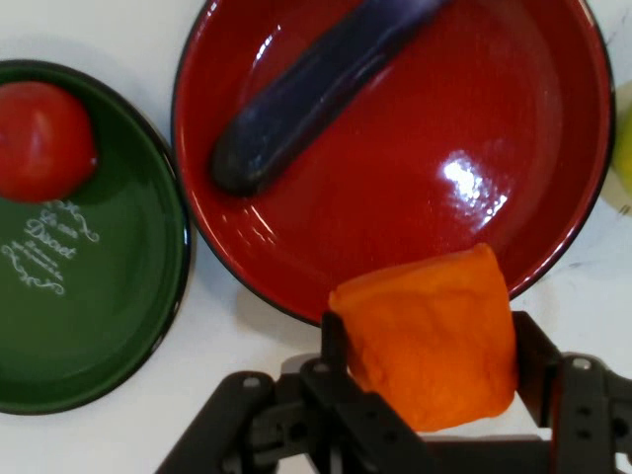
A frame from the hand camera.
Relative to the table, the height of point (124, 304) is 0.0 centimetres.
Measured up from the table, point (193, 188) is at 3.4 centimetres.
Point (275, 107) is 3.9 centimetres above the table.
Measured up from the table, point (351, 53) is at 3.2 centimetres.
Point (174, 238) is 2.6 centimetres above the table.
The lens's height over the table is 37.3 centimetres.
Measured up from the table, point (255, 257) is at 2.0 centimetres.
